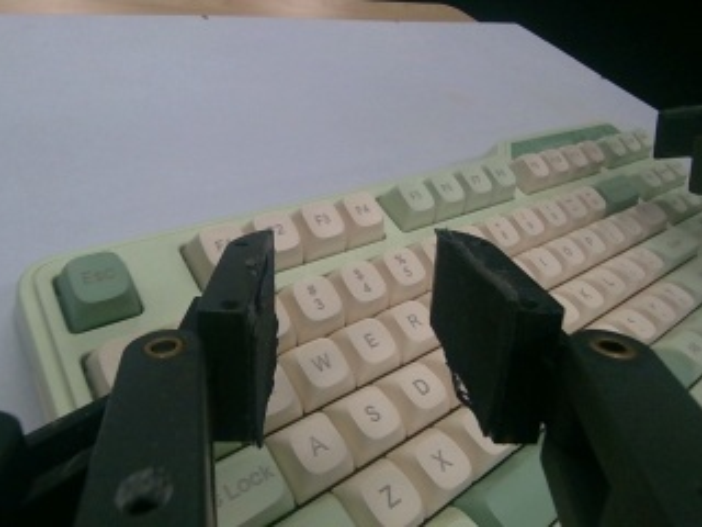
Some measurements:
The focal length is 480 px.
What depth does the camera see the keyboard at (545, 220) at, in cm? 21.1 centimetres, roughly.
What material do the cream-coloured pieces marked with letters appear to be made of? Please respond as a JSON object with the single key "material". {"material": "plastic"}
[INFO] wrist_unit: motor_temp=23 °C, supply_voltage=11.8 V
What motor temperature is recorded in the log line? The recorded motor temperature is 23 °C.
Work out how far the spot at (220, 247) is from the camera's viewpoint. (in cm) The camera is 13.7 centimetres from the spot at (220, 247).
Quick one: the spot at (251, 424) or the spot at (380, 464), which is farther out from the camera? The spot at (380, 464) is the more distant one.
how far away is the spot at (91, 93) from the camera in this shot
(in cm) The spot at (91, 93) sits about 23.2 centimetres away.
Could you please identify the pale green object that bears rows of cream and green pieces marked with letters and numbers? It is a computer keyboard.
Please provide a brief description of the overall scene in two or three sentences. A pale green keyboard with cream and green keys rests on a plain, light-coloured surface. Two black gripper jaws extend into the foreground, partly obscuring the keys. The upper right corner of the view is dark.
